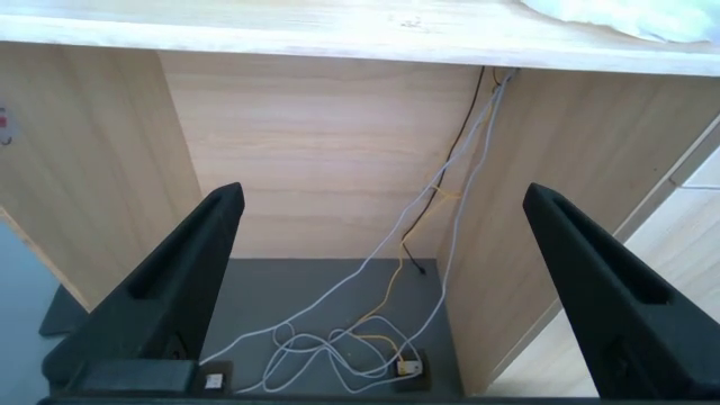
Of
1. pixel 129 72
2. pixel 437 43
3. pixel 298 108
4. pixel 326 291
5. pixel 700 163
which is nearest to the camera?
pixel 437 43

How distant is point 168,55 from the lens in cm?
76.1

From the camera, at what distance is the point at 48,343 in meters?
1.029

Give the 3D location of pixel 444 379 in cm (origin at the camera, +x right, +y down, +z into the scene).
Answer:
(23.5, 46.4, 104.3)

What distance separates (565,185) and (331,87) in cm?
50.1

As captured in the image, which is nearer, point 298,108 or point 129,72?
point 129,72

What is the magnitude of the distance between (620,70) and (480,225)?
66.0 cm

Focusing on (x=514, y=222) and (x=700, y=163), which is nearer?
(x=700, y=163)

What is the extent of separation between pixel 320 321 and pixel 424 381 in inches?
13.28

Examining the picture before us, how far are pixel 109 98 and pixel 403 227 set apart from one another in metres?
0.808

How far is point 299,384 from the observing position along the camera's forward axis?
39.84 inches

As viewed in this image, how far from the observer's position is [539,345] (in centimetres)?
72.0

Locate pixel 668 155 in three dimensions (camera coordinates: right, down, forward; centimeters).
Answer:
(36.1, -6.6, 44.1)

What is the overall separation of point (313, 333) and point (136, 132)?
2.299 feet

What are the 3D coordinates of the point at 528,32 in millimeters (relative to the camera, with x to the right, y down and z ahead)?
(136, -145, 303)

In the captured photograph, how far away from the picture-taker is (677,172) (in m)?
0.432

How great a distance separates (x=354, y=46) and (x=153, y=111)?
62.2cm

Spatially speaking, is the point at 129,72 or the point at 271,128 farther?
the point at 271,128

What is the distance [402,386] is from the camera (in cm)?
103.6

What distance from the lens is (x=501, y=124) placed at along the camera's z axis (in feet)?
2.704

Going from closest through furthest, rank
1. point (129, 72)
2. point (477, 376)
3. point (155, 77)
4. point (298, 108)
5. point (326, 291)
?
point (129, 72) < point (155, 77) < point (298, 108) < point (477, 376) < point (326, 291)

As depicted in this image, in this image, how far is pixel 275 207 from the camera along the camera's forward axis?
3.542 feet

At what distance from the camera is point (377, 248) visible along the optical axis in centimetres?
122.1
